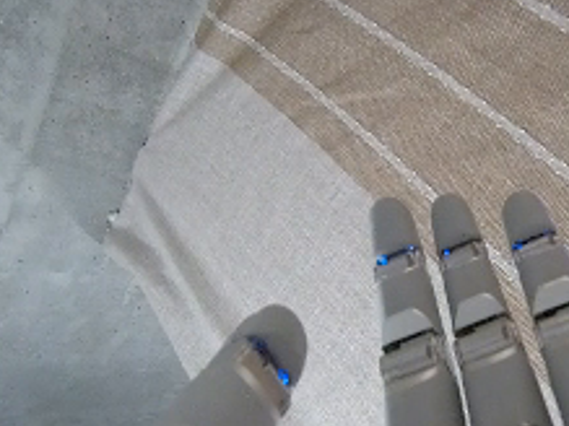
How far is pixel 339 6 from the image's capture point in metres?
0.834

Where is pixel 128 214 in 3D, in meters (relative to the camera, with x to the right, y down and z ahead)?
(-0.285, 0.011, 1.215)

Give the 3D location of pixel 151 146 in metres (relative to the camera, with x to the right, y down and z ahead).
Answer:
(-0.230, -0.104, 1.173)

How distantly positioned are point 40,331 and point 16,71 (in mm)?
535

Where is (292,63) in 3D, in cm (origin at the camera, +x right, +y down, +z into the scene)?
(2.1, -19.5, 89.4)

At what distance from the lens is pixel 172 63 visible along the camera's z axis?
1148mm

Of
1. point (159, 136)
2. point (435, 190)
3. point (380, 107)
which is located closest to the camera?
point (435, 190)

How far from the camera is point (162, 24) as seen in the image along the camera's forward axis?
1103 mm

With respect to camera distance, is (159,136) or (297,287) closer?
(297,287)

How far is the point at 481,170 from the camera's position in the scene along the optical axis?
2.026 ft

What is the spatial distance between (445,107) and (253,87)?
1.224 feet

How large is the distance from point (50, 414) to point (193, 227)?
747 mm

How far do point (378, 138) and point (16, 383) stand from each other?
3.450 feet

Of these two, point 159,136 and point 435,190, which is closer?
point 435,190

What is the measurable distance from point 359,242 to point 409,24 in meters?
0.255

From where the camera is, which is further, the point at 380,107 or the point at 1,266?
the point at 1,266

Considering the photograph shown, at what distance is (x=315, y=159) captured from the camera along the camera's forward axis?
82.7 cm

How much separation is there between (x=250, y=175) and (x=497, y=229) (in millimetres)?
442

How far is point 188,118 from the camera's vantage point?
109.3cm

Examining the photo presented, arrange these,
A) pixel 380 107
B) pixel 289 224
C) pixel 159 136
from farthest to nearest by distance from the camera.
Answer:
pixel 159 136, pixel 289 224, pixel 380 107

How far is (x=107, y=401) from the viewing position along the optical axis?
1571mm

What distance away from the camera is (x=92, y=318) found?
54.73 inches

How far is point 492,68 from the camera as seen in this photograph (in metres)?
0.629
